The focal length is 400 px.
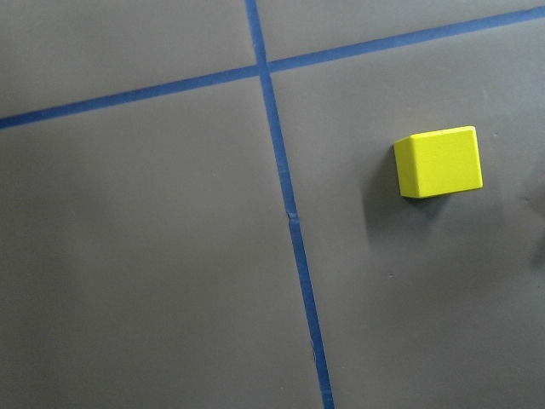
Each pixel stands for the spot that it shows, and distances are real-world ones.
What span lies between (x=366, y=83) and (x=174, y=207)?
0.205 meters

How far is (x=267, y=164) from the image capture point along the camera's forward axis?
0.357 meters

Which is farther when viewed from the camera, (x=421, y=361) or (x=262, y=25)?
(x=421, y=361)

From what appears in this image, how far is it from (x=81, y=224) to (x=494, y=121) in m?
0.384

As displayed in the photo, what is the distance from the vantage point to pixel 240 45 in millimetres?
348

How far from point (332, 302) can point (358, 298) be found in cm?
2.4

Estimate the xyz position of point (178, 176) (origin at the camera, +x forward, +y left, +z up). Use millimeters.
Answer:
(359, 86, 27)

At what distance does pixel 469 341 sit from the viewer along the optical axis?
0.369 meters

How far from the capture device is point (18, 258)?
1.209 feet

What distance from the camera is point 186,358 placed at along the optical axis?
37.5 cm

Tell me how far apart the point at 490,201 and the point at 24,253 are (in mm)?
431

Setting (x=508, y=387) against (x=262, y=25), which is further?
(x=508, y=387)

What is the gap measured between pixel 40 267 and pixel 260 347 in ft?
0.717

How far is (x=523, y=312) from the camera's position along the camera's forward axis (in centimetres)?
36.6

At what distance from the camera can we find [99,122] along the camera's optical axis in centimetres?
35.6

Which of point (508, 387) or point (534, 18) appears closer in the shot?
point (534, 18)

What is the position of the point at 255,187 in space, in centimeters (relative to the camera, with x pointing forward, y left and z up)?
(35.9, 1.5, 1.8)

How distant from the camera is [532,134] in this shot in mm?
351

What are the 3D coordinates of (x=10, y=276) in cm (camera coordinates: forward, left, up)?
(37.0, 24.6, -6.5)

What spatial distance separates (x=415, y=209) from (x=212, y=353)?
0.231m

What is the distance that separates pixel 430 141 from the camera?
306 millimetres
